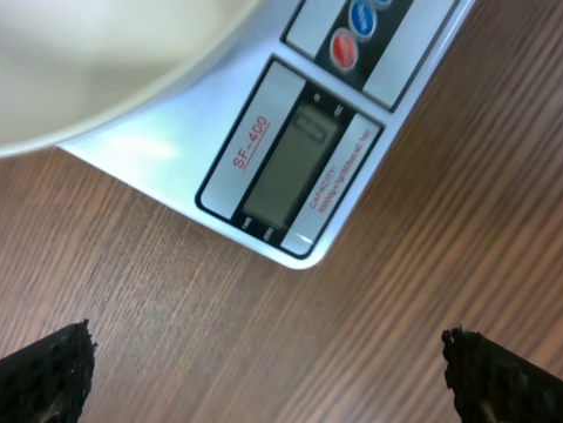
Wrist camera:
- distance from camera to the point at (x=312, y=248): 16.6 cm
- the point at (x=222, y=199) to the point at (x=515, y=357) depth separation: 7.9 cm
- proximity winner the point at (x=27, y=190) vs the point at (x=153, y=33): The point at (x=153, y=33)
- the point at (x=409, y=255) distance from viewpoint: 18.4 cm
